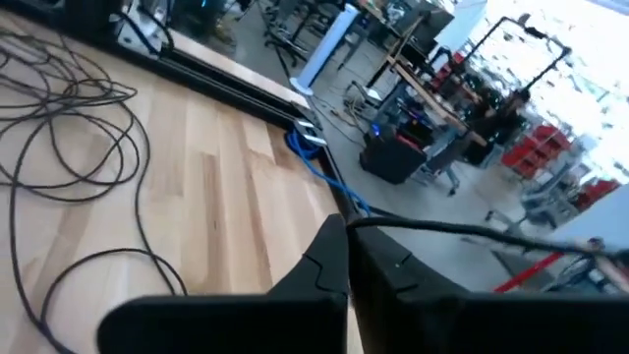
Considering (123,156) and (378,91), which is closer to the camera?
(123,156)

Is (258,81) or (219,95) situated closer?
(219,95)

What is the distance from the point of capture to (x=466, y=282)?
2379 millimetres

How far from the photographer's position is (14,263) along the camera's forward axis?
7.68 inches

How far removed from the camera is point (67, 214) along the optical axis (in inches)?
9.21

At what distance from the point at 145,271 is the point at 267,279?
0.354 ft

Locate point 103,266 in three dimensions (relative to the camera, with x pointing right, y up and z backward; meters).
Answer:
(-0.149, -0.066, -0.224)

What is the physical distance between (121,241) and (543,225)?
444.8 centimetres

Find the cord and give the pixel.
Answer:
[366, 222]

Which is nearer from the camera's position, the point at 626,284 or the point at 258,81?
the point at 258,81

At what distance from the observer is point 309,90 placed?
130.12 inches

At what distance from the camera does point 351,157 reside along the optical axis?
276.1cm

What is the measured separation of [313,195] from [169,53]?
0.975ft

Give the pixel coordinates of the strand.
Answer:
(447, 229)

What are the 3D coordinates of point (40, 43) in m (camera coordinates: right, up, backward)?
(-0.297, 0.142, -0.342)

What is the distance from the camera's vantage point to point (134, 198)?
0.28 meters

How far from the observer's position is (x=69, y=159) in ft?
0.88

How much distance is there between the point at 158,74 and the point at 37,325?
0.35 meters

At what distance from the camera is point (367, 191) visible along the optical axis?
2.49 m
